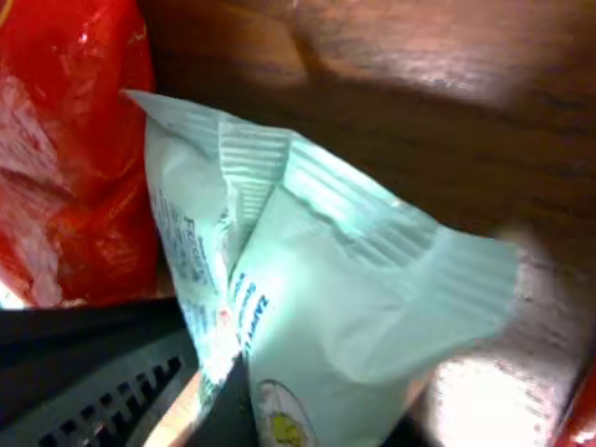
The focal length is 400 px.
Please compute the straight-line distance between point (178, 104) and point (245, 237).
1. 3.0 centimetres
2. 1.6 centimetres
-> 1
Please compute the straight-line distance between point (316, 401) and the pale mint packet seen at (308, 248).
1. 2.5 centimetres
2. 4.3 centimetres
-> 1
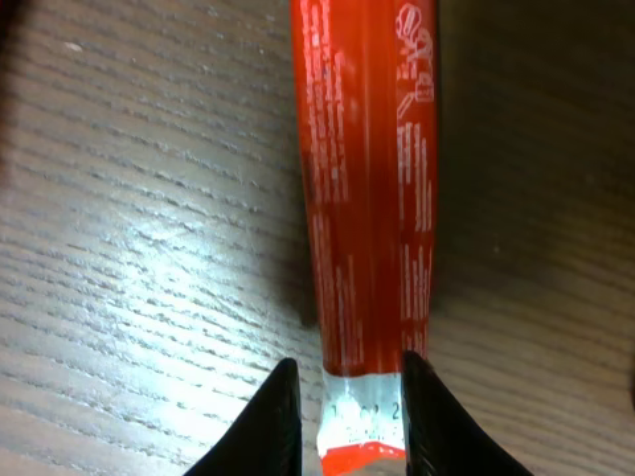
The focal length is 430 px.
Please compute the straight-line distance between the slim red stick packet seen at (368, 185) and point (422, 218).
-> 1.4 centimetres
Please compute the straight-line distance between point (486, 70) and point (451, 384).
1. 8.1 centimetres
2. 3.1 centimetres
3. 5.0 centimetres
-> 1
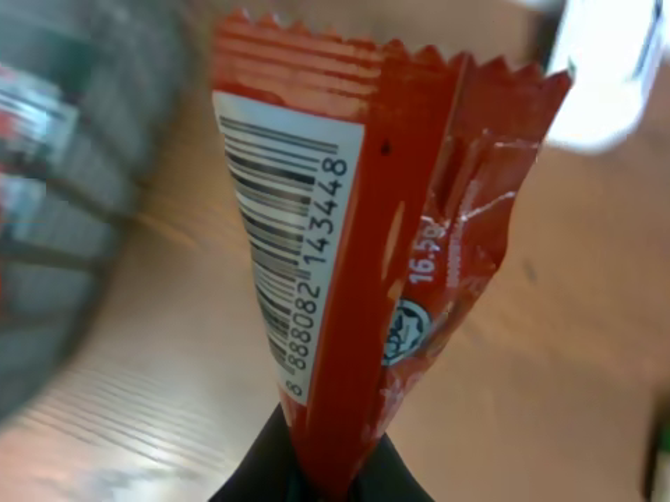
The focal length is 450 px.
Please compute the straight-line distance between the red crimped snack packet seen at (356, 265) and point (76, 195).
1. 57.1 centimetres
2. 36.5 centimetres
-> 2
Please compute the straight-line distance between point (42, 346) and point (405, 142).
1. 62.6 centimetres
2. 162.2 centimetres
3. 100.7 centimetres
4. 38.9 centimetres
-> 4
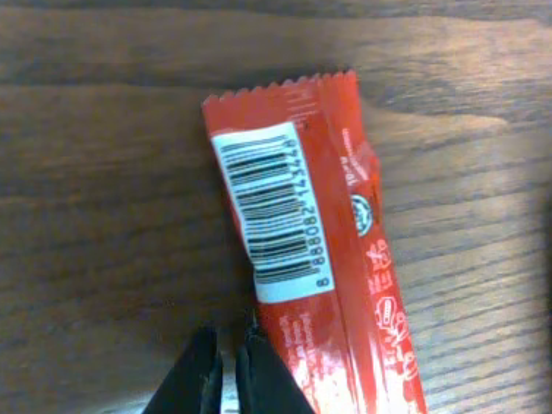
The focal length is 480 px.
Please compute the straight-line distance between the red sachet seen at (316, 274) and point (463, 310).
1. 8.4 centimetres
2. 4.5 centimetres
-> 2
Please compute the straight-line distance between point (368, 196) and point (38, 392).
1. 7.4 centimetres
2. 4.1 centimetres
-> 1
